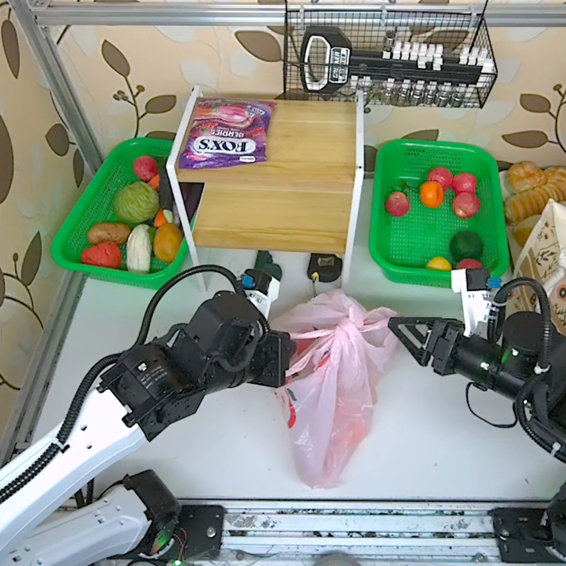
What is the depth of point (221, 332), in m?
0.536
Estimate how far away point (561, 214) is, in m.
0.770
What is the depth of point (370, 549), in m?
0.745
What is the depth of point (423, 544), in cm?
74.5
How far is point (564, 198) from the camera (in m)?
1.130
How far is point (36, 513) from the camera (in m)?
0.440
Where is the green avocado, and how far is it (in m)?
(463, 245), 1.028 m
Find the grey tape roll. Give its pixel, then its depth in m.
(348, 557), 0.745 m
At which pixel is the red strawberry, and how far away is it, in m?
(99, 254), 0.997 m
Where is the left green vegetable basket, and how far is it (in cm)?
(126, 228), 106.7 cm
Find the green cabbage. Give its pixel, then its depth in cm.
(136, 201), 105.8 cm
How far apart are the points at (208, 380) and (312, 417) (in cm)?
21.5
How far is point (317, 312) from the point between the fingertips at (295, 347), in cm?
6.9
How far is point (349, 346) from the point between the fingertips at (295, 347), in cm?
8.7
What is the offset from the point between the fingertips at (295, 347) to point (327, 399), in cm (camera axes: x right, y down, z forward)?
4.6, 6.1, -4.3
